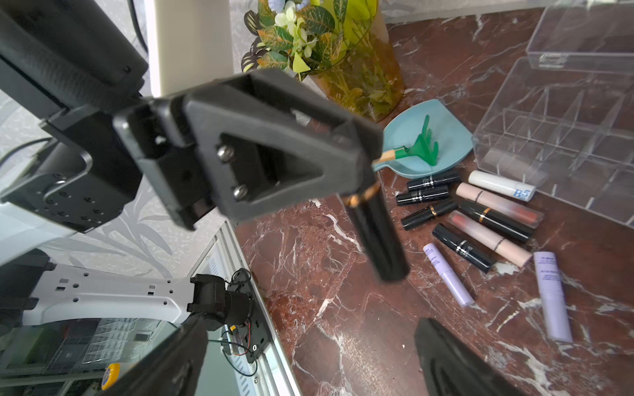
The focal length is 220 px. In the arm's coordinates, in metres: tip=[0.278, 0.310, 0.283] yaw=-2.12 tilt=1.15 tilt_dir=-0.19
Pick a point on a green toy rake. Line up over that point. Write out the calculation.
Green toy rake: at (422, 147)
Where the gripper would land: (447, 342)
Error right in the picture ≈ 0.043 m, ignoring height (the point only appears left of the landing spot because of the viewpoint)
Error up in the picture ≈ 0.273 m
Picture right, in the arm's axes = (cos(yaw), sin(yaw)) = (cos(-2.12), sin(-2.12)) = (-0.522, -0.853)
Picture up, in the arm's axes = (-sin(yaw), cos(yaw)) = (0.853, -0.522)
Move = error right × picture right + error up × picture up = 0.043 × (-0.522, -0.853) + 0.273 × (0.853, -0.522) = (0.210, -0.179) m
Goal = tip + move = (0.278, 0.310) + (0.210, -0.179) = (0.488, 0.131) m
Length of the move = √(0.210² + (-0.179)²) = 0.276 m
Already lined up (within 0.02 m)? 0.276 ≥ 0.02, so no
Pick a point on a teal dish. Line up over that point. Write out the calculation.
Teal dish: at (452, 136)
Where the gripper would land: (447, 342)
Error right in the picture ≈ 0.088 m
Error up in the picture ≈ 0.273 m
Picture right, in the arm's axes = (cos(yaw), sin(yaw)) = (cos(-2.12), sin(-2.12)) = (-0.522, -0.853)
Picture up, in the arm's axes = (-sin(yaw), cos(yaw)) = (0.853, -0.522)
Move = error right × picture right + error up × picture up = 0.088 × (-0.522, -0.853) + 0.273 × (0.853, -0.522) = (0.187, -0.218) m
Goal = tip + move = (0.278, 0.310) + (0.187, -0.218) = (0.465, 0.092) m
Length of the move = √(0.187² + (-0.218)²) = 0.287 m
Already lined up (within 0.02 m)? 0.287 ≥ 0.02, so no
